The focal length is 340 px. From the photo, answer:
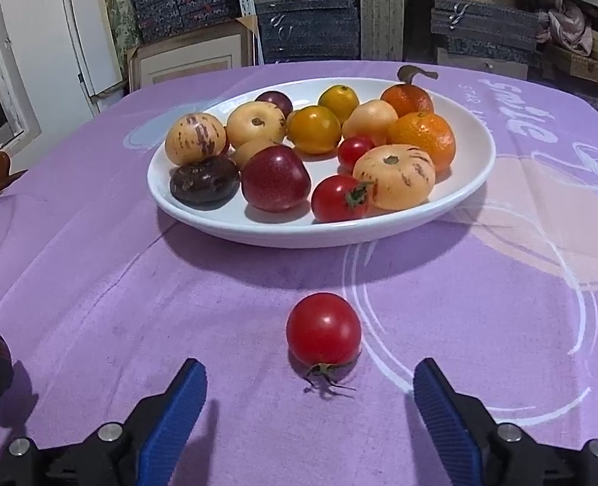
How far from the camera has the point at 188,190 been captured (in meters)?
0.212

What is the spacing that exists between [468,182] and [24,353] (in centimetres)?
30.6

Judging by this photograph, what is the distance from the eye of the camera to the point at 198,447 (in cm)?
11.7

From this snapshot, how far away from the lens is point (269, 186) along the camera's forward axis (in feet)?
0.631

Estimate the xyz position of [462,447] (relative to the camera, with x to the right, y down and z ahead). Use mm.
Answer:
(39, 47, 63)

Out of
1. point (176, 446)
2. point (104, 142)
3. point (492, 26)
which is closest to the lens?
point (176, 446)

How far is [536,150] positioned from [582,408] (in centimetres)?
26.1

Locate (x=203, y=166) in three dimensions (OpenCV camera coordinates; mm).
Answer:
(-65, -53, 225)

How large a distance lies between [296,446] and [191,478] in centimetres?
4.6

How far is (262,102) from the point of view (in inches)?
10.00

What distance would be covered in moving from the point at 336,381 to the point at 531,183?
0.732 ft

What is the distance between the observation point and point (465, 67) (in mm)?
1014

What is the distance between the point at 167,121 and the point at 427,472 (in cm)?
47.5

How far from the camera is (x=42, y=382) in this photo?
0.145 meters

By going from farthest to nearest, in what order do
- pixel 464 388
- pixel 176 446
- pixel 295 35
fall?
1. pixel 295 35
2. pixel 464 388
3. pixel 176 446

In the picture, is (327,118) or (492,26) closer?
(327,118)

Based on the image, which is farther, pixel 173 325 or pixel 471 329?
pixel 173 325

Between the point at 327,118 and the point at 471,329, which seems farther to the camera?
the point at 327,118

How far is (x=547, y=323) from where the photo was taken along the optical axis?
0.137 metres

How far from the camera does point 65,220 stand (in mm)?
275

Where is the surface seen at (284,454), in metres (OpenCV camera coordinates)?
(-0.006, 0.081, 0.113)

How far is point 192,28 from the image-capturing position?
50.23 inches

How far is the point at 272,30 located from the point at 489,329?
1.386 metres
